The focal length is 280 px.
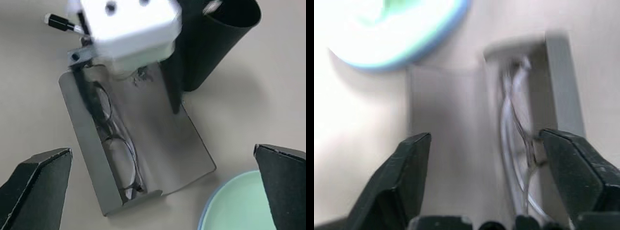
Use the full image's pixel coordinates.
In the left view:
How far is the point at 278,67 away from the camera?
1.413 ft

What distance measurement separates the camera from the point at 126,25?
0.12m

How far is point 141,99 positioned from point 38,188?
247 millimetres

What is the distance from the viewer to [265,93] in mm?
391

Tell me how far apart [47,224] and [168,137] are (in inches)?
9.11

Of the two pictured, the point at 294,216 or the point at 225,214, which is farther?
the point at 225,214

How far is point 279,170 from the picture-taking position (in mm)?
91

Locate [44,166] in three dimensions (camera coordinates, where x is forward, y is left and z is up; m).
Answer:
(0.077, 0.031, -0.015)

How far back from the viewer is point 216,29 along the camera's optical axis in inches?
10.33

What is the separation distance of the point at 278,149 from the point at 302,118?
33.4cm

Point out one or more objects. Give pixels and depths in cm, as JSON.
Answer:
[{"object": "grey case", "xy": [153, 147], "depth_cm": 29.0}]

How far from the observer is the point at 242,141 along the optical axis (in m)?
0.34

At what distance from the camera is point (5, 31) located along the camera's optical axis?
31.9 cm

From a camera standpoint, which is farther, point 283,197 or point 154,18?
point 154,18

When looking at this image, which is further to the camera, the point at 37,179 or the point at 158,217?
the point at 158,217

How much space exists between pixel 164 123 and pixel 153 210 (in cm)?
9.6

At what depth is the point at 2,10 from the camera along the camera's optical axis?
33.4cm

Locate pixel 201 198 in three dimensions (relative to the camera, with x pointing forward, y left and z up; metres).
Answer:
(0.280, -0.049, -0.084)
